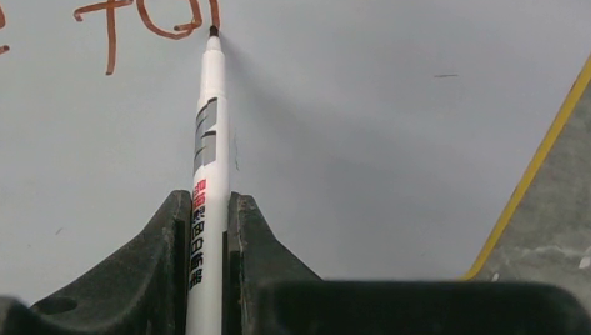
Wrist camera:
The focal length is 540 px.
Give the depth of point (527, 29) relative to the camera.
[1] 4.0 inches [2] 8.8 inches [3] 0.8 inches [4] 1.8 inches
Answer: [2] 8.8 inches
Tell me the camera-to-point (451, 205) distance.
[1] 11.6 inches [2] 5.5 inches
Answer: [1] 11.6 inches
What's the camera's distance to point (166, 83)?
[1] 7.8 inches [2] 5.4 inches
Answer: [1] 7.8 inches
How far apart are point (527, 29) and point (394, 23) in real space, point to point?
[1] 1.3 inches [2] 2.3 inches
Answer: [2] 2.3 inches
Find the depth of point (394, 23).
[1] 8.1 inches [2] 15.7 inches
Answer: [1] 8.1 inches
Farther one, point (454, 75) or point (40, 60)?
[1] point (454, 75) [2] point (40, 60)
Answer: [1] point (454, 75)
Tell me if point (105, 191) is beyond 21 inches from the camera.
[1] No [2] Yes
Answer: [1] No
